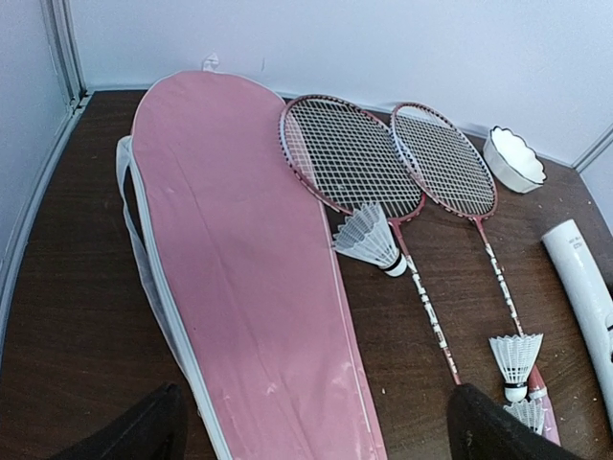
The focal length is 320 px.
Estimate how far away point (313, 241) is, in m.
0.33
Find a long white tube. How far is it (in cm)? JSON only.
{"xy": [588, 294], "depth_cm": 36.5}
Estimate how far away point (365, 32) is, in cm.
40.6
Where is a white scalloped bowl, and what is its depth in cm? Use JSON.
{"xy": [503, 160], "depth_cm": 46.5}
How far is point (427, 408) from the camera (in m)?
0.27
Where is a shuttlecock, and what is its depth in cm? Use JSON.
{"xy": [365, 239], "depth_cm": 29.0}
